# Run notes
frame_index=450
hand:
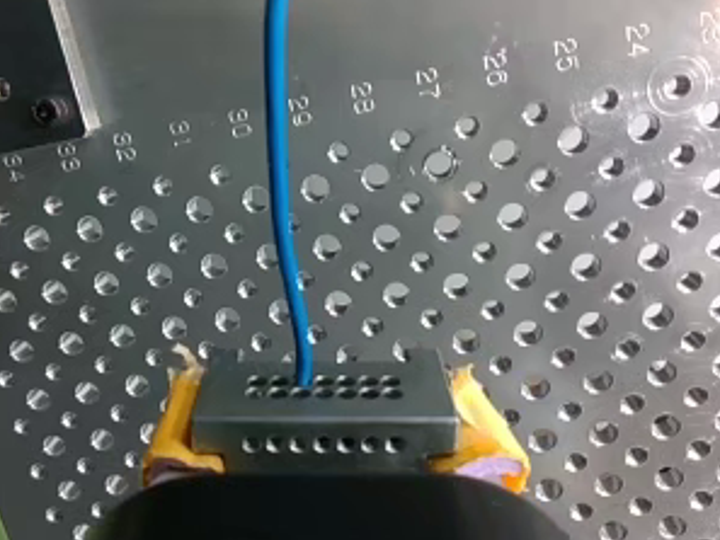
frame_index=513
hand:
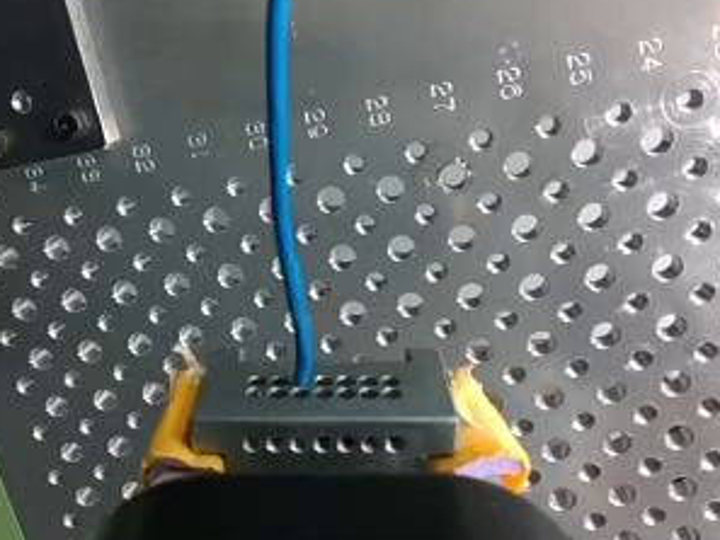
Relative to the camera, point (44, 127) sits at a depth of 9.3 inches.
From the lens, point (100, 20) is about 9.1 inches away.
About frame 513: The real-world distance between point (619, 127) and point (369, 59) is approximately 3.1 inches.
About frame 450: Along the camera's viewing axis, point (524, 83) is 8.8 inches out.
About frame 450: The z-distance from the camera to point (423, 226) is 9.4 inches.
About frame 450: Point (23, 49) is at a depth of 8.9 inches.
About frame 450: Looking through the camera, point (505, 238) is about 9.3 inches away.
